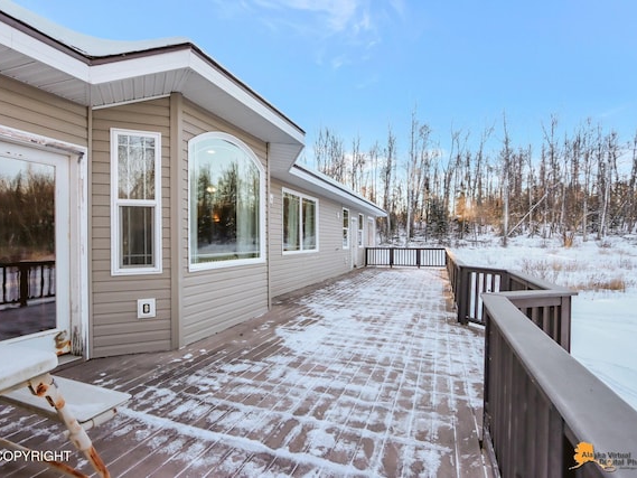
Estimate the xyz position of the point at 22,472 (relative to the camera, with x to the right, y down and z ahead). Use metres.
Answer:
(-1.55, 1.22, 1.70)

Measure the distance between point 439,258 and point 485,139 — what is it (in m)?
13.7

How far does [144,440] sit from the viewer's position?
6.57ft

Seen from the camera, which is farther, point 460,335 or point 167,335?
point 460,335

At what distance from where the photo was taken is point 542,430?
1.08 metres

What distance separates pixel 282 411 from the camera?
2.39 metres

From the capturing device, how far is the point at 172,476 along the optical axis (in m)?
1.71

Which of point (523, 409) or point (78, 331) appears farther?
point (78, 331)

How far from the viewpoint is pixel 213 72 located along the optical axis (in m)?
3.33

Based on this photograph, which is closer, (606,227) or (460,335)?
(460,335)

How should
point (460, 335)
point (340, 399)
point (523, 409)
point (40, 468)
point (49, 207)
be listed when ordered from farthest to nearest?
1. point (460, 335)
2. point (49, 207)
3. point (340, 399)
4. point (40, 468)
5. point (523, 409)

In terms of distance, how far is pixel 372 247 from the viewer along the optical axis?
15.6 metres

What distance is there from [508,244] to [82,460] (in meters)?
23.2

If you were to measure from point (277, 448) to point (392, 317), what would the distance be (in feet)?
12.1

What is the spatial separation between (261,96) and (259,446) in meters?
3.70

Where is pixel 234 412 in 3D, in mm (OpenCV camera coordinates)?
(-600, 1232, 2358)

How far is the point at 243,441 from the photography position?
2.02 meters

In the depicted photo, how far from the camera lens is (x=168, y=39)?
3229 mm

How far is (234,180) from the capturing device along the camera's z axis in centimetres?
476

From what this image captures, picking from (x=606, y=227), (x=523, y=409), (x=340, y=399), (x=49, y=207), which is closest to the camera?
(x=523, y=409)

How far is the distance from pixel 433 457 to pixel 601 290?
9.06 metres

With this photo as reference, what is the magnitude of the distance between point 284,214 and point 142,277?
4.44 meters

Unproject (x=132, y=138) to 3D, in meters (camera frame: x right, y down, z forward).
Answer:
(-2.00, -1.08, 3.52)
